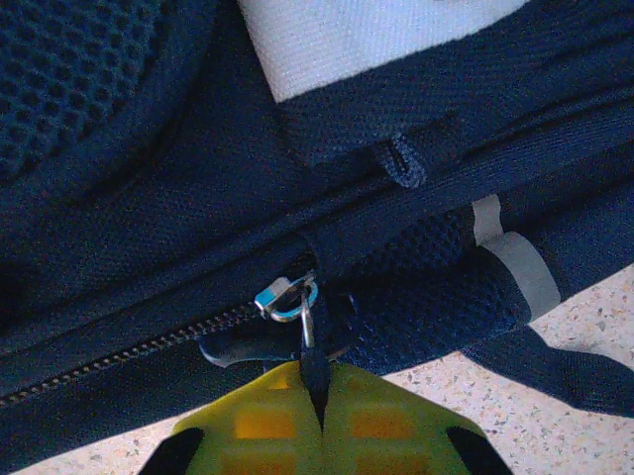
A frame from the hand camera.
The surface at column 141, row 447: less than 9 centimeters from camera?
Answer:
No.
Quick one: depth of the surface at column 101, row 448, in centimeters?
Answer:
Around 14.2 centimeters.
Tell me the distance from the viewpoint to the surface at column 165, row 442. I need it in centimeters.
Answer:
Around 6.0 centimeters.
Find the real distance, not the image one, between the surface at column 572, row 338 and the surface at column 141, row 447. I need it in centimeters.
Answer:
Around 18.7 centimeters.
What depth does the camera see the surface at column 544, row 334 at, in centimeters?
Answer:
Around 17.1 centimeters.
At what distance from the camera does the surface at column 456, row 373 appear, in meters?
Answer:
Around 0.165 meters.
